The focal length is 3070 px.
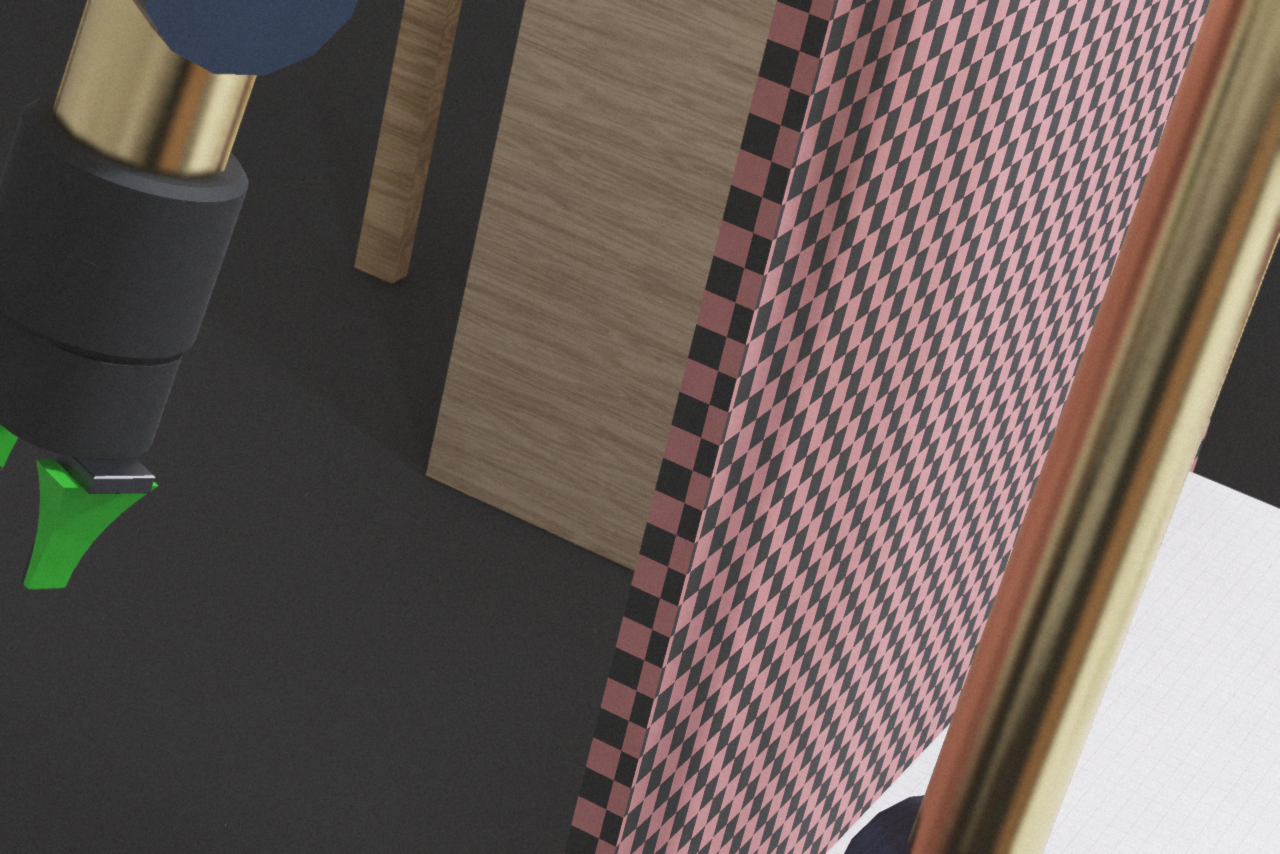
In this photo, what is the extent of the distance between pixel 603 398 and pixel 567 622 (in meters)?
0.226

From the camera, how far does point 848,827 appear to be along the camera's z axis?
150.6 centimetres

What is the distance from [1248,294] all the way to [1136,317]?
40mm

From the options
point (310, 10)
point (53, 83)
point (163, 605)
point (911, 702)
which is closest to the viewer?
point (310, 10)

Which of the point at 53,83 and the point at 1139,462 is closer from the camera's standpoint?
the point at 1139,462

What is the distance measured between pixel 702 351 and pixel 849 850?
0.255m

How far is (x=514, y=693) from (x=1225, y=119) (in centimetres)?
180.1

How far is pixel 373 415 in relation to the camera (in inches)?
126.89

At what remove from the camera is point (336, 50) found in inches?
162.77

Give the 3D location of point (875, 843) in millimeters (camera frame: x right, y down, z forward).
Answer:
(94, 167, 1229)

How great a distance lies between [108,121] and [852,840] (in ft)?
1.675

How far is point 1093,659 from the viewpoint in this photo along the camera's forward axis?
3.786 ft

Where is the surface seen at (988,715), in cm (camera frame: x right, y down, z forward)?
(13.3, 11.0, 117.1)

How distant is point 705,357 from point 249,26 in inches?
11.43

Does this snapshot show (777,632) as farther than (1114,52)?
No

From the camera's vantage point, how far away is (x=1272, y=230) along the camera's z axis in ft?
3.560

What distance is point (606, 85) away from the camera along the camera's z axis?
9.457 ft

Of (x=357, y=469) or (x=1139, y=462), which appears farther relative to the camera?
(x=357, y=469)

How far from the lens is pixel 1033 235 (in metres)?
1.376

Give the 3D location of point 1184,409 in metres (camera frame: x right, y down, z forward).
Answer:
(0.197, -0.006, 1.109)

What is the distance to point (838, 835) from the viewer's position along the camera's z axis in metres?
1.494

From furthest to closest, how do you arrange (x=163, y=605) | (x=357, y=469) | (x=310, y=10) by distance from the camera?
(x=357, y=469)
(x=163, y=605)
(x=310, y=10)

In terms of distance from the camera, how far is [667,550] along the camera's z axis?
1121mm
